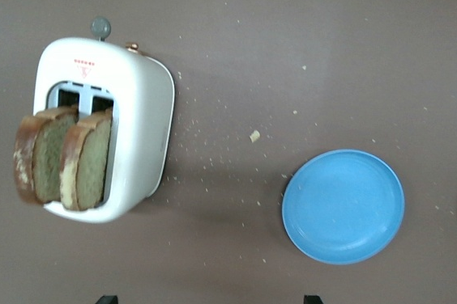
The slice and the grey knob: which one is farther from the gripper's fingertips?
The grey knob
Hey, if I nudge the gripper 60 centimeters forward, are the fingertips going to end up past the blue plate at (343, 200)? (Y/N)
Y
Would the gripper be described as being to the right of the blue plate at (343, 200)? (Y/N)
N
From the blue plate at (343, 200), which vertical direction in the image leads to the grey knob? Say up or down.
Up
